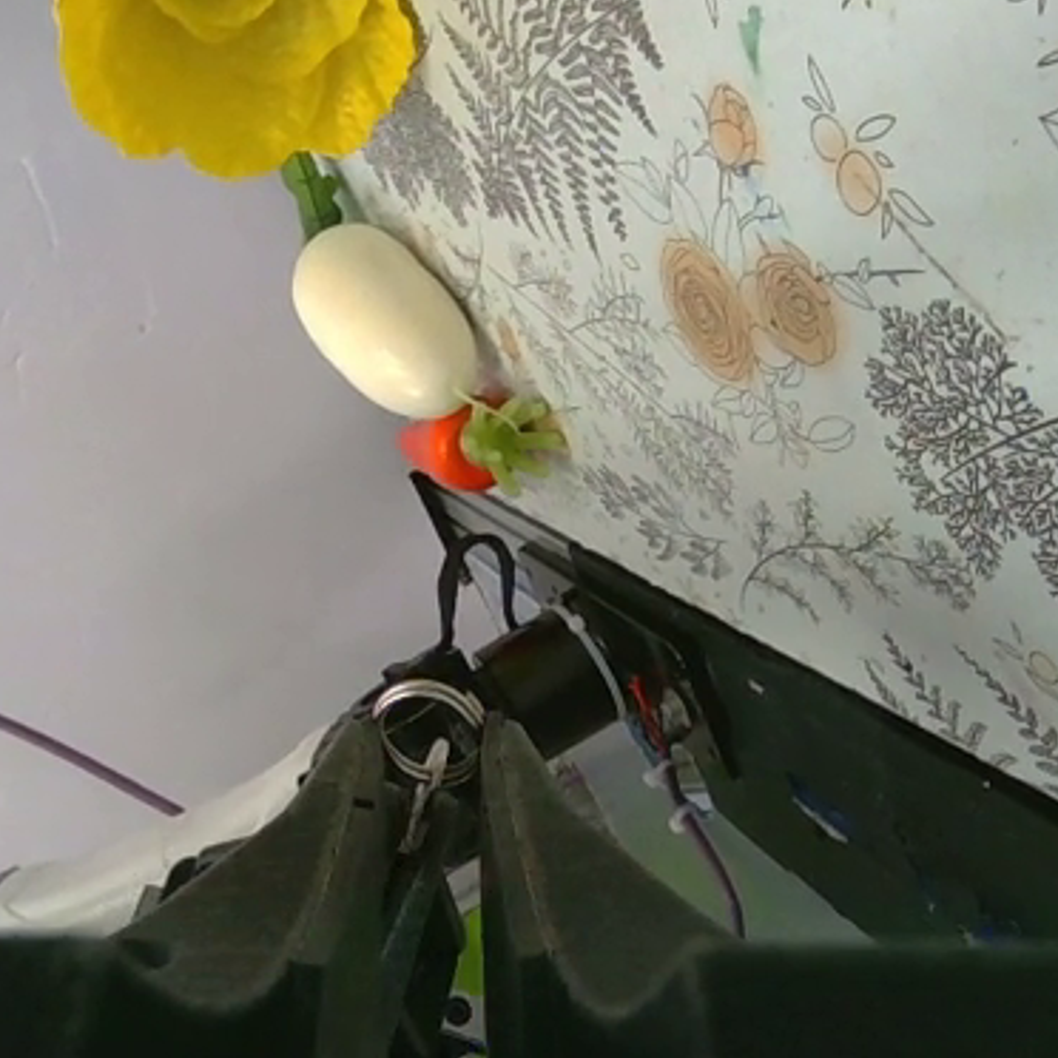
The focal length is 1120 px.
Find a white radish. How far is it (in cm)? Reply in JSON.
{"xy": [385, 314], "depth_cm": 47.0}
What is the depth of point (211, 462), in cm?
76.3
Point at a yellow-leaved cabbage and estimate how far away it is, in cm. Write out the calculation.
Position in the image: (223, 18)
Endpoints: (61, 41), (416, 41)
Size in pixels = 416 - 61 = 355 px
Actual size: about 11.1 cm
Depth = focal length * actual size / size in pixels = 1120 * 11.1 / 355 = 35.0 cm
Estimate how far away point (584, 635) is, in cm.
51.2
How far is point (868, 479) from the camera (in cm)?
24.8
